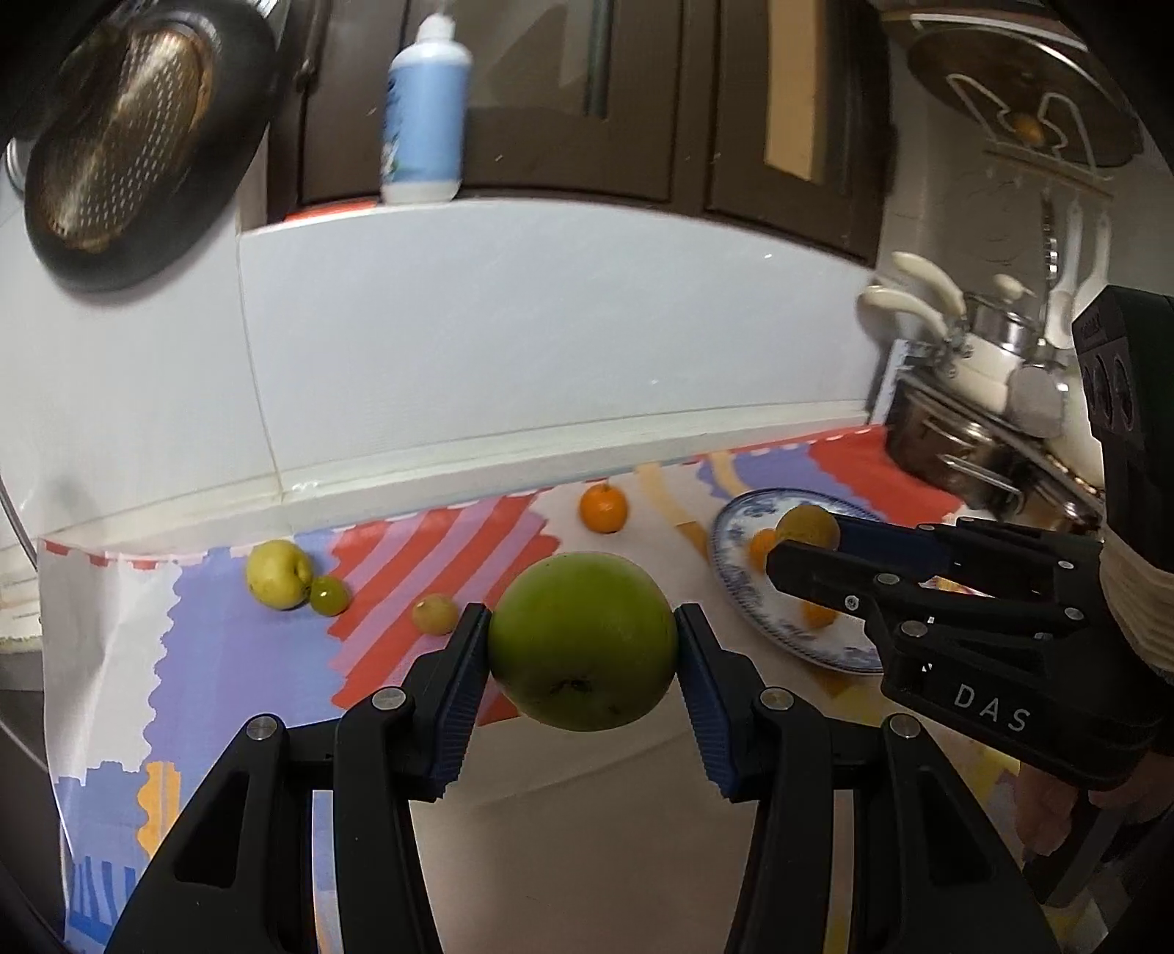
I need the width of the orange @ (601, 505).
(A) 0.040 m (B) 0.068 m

(A) 0.040 m

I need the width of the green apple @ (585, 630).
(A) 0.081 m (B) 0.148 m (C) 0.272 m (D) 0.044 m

(D) 0.044 m

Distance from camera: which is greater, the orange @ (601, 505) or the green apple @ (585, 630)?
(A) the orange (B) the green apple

(A) the orange

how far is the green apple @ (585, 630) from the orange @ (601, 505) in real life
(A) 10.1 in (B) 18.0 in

(A) 10.1 in

